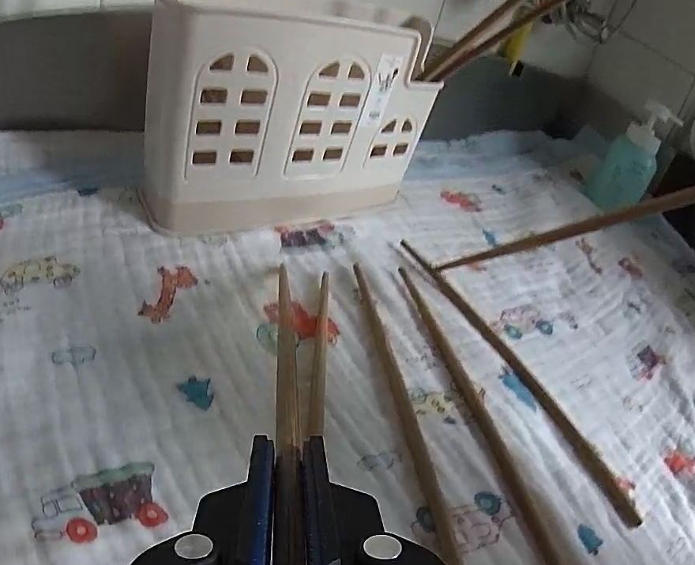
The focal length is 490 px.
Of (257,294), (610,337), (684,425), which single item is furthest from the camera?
(610,337)

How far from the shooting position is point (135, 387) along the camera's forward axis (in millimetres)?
198

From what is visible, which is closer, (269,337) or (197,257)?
(269,337)

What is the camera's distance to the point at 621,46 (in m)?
0.579

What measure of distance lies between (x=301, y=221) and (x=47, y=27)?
233 millimetres

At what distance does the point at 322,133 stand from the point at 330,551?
0.258m

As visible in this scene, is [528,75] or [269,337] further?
[528,75]

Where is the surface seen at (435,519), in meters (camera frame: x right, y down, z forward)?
(0.041, 0.101, 0.192)

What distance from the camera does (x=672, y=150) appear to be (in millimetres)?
538

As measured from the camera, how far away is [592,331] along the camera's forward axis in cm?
33.9

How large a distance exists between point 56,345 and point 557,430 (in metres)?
0.270

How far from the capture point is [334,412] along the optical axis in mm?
222

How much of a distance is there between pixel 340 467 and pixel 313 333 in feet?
0.255

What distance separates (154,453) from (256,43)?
0.661 ft

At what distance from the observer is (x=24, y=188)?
276 mm

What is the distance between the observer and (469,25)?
48.6 cm

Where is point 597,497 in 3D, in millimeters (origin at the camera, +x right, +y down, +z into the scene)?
(142, 113, 225)

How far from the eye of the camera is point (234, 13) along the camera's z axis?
208 millimetres

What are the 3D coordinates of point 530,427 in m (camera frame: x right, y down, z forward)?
(0.103, 0.077, 0.247)

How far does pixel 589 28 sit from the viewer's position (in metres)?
0.480

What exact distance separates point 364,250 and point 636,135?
1.409ft

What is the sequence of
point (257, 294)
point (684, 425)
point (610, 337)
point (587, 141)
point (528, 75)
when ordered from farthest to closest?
point (587, 141)
point (528, 75)
point (610, 337)
point (684, 425)
point (257, 294)
